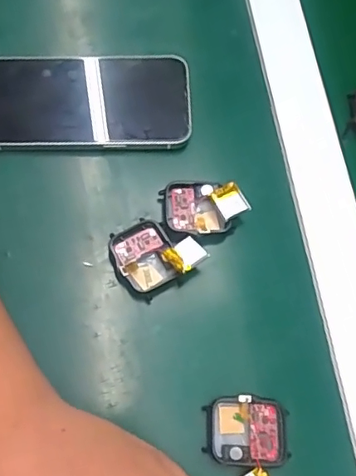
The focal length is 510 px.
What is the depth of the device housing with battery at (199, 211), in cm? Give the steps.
Edges: (162, 209), (251, 208)
Actual size ≈ 5.7 cm
Size in the image = √((251 - 162)² + (209 - 208)²) = 89 px
Depth = focal length × actual size / size in the image = 510 × 5.7 / 89 = 32.7 cm
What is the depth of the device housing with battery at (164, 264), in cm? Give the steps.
Edges: (118, 280), (192, 237)
Actual size ≈ 5.4 cm
Size in the image = √((192 - 118)² + (280 - 237)²) = 86 px
Depth = focal length × actual size / size in the image = 510 × 5.4 / 86 = 32.0 cm
